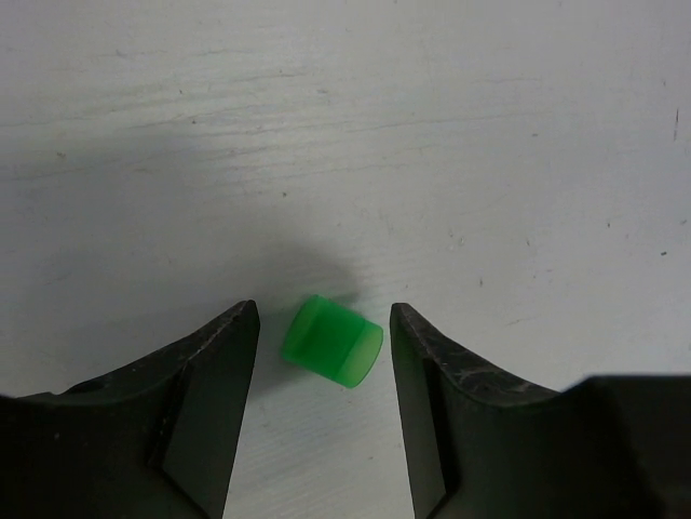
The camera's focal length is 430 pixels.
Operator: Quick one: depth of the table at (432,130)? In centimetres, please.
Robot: 16.5 cm
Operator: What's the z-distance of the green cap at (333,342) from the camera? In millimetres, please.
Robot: 153 mm
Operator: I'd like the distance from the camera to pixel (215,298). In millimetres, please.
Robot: 146 mm
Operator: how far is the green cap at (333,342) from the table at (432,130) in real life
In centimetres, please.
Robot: 9.0 cm
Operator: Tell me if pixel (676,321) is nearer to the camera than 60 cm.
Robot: yes
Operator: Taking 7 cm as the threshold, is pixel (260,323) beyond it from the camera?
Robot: yes
